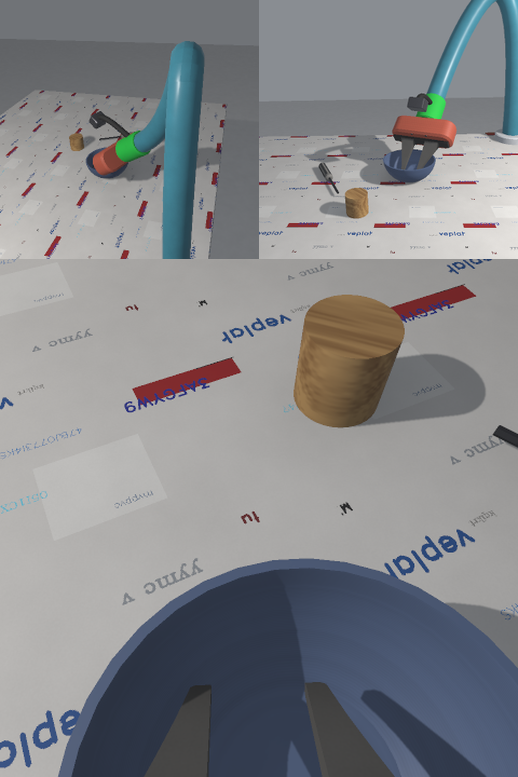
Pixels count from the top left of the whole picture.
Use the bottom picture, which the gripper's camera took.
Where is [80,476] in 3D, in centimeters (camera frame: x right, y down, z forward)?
(-7.9, -1.8, 19.3)

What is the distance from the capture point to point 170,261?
27.9 cm

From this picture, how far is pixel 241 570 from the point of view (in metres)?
0.12

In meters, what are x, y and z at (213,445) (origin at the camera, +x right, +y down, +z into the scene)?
(-0.021, -0.033, 0.205)

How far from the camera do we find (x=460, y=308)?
0.27 meters

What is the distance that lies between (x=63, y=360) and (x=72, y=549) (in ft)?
0.37

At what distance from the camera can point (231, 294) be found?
0.26 meters

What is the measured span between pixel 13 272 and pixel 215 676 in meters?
0.28

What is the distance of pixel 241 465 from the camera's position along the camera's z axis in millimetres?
200

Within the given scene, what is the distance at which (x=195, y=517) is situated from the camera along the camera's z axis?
0.18 metres

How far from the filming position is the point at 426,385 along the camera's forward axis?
23.1 centimetres

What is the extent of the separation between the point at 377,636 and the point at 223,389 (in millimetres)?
142

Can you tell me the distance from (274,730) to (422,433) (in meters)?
0.15

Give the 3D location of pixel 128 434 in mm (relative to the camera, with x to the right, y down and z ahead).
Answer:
(-62, -39, 206)

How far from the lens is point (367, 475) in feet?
0.66

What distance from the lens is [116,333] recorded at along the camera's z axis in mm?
242
